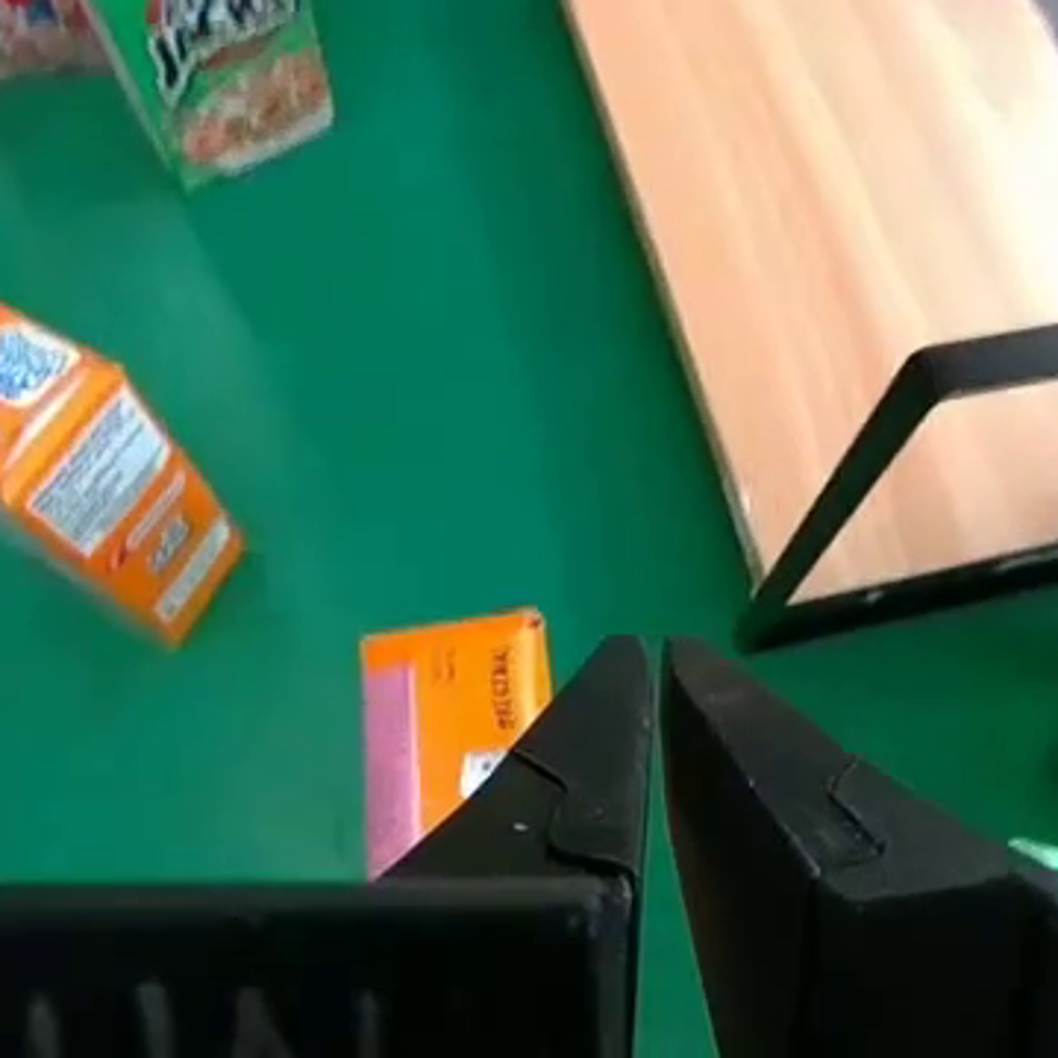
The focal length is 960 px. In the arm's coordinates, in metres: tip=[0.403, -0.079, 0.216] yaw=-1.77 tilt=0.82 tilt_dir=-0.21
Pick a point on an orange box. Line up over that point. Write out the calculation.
Orange box: pixel (7, 412)
Where the gripper would land: (599, 883)
Error right in the image ~ -0.140 m
Error up in the image ~ 0.088 m
Image right, in the arm's axes = (cos(yaw), sin(yaw)) = (cos(-1.77), sin(-1.77)) = (-0.198, -0.980)
Image up, in the arm's axes = (-sin(yaw), cos(yaw)) = (0.980, -0.198)
Move = error right * image right + error up * image up = -0.140 * (-0.198, -0.980) + 0.088 * (0.980, -0.198) = (0.114, 0.120) m
New position = tip + move = (0.403, -0.079) + (0.114, 0.120) = (0.517, 0.041) m
Length of the move = sqrt(0.114**2 + 0.120**2) = 0.166 m
Lined up before the move (within 0.02 m)? 0.166 >= 0.02, so no
